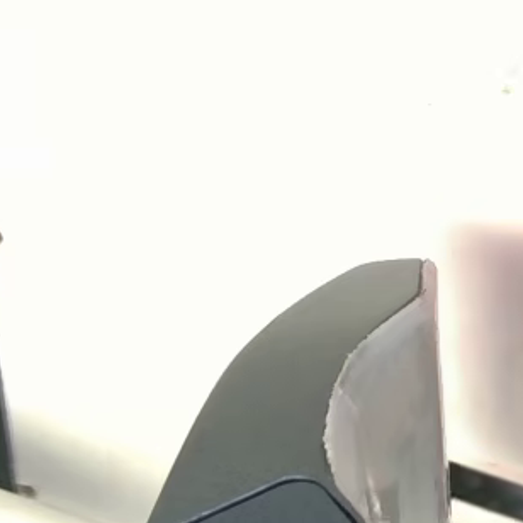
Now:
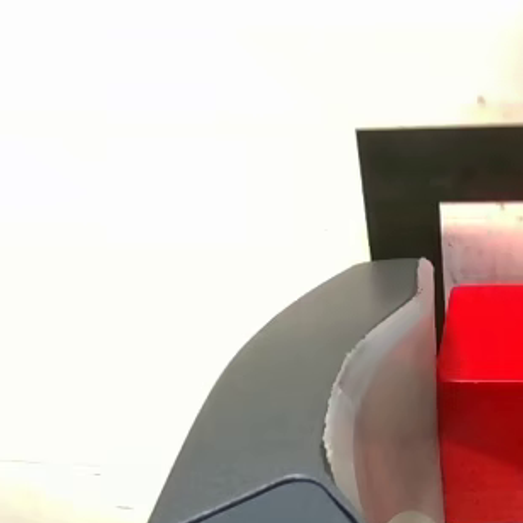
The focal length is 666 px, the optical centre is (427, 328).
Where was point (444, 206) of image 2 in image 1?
[452, 500]
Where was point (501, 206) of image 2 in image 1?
[485, 512]
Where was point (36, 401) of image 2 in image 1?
[129, 496]
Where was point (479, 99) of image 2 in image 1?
[494, 464]
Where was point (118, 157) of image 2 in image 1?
hidden
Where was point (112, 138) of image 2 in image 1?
hidden
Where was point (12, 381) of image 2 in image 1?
[120, 481]
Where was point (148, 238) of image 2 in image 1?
hidden
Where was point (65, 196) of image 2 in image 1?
hidden
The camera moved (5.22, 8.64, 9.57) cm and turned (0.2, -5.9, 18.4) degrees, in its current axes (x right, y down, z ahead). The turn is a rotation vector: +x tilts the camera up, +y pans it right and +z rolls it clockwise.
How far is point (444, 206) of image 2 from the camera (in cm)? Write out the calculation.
Same point in image 1: (452, 500)
Lens distortion: small
With the camera's turn undone = (452, 500) rotated by (-0.2, 5.9, -18.4) degrees = (575, 477)
Parallax in y = 477 - 206 = 271 px
Pixels from centre = 477 - 328 = 149 px
Depth = (focal length * move down - pixels from centre * move ahead) / parallax = (666 * 8.64 - 149 * 9.57) / 271 = (5754.24 - 1425.93) / 271 = 4328.31 / 271 = 16.0 cm
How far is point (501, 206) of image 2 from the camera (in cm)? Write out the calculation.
Same point in image 1: (485, 512)
Lens distortion: small
With the camera's turn undone = (485, 512) rotated by (-0.2, 5.9, -18.4) degrees = (611, 479)
Parallax in y = 479 - 206 = 273 px
Pixels from centre = 479 - 328 = 151 px
Depth = (focal length * move down - pixels from centre * move ahead) / parallax = (666 * 8.64 - 151 * 9.57) / 273 = (5754.24 - 1445.07) / 273 = 4309.17 / 273 = 15.8 cm
